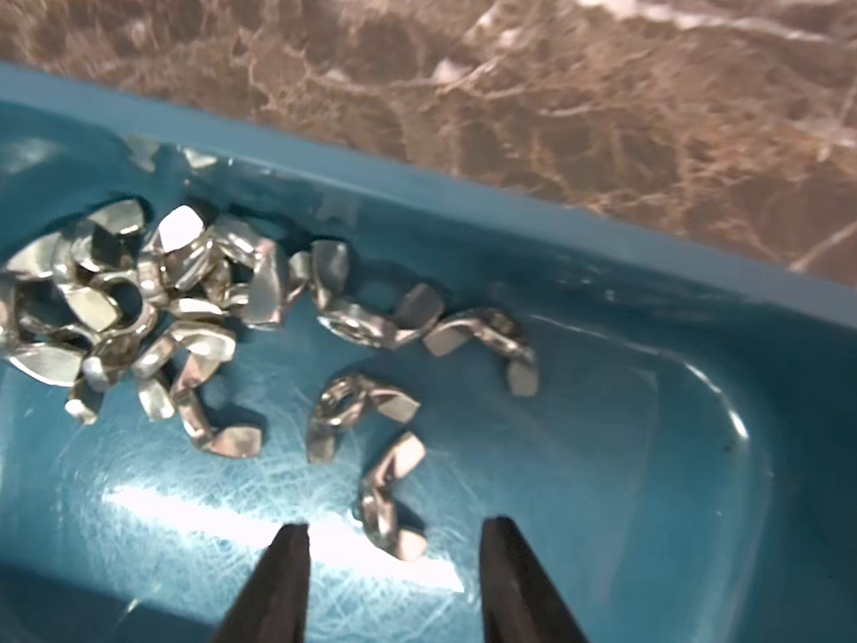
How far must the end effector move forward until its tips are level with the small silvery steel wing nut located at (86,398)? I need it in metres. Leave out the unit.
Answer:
0.041
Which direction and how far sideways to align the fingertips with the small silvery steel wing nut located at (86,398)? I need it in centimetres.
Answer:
left 8.2
